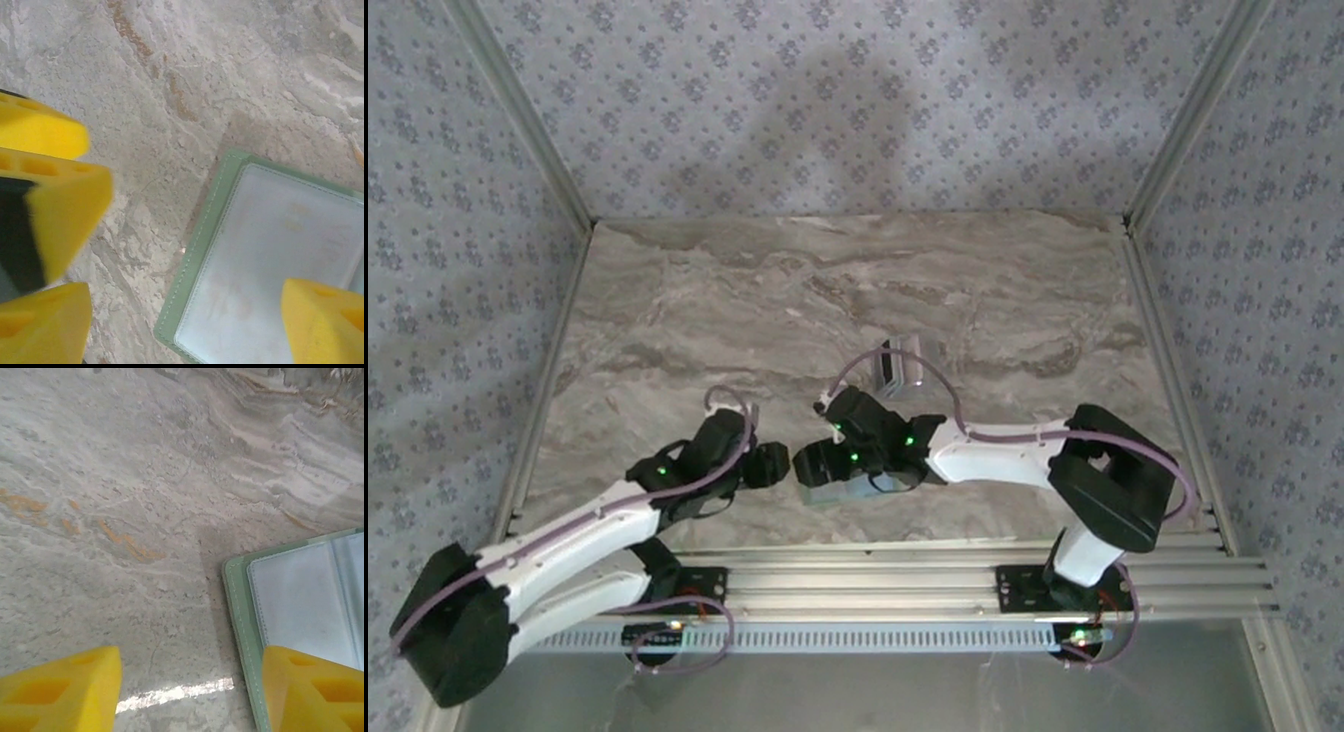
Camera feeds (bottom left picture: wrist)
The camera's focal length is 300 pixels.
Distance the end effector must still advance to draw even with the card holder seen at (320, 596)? 73 mm
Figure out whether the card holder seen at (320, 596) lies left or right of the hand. right
